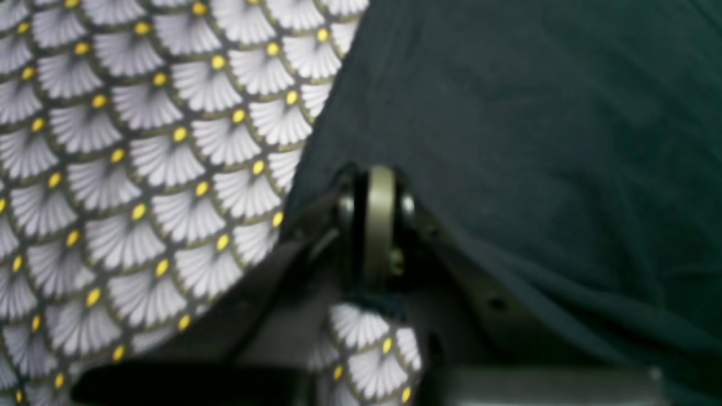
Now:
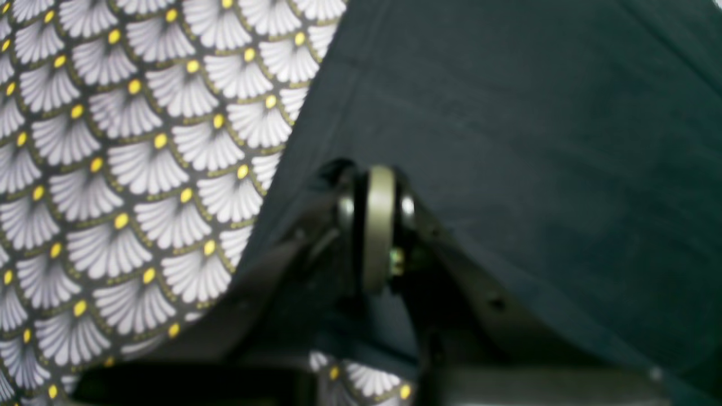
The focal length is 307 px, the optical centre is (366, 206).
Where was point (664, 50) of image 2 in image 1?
out of view
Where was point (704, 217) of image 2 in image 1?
out of view
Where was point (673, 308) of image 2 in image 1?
[702, 208]
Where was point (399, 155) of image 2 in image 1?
[461, 38]
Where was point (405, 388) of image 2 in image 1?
hidden
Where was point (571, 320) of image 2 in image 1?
[610, 205]
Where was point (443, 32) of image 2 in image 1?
out of view
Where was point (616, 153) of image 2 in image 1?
[655, 62]
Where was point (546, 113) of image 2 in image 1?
[593, 17]
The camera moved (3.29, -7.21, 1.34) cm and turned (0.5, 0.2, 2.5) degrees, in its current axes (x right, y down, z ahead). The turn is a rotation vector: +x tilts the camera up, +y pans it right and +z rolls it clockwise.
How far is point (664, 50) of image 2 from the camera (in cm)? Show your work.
In image 1: out of view, so can't triangulate
Estimated depth ≈ 21.2 cm
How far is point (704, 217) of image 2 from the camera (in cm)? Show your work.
In image 1: out of view, so can't triangulate
Estimated depth ≈ 20.6 cm
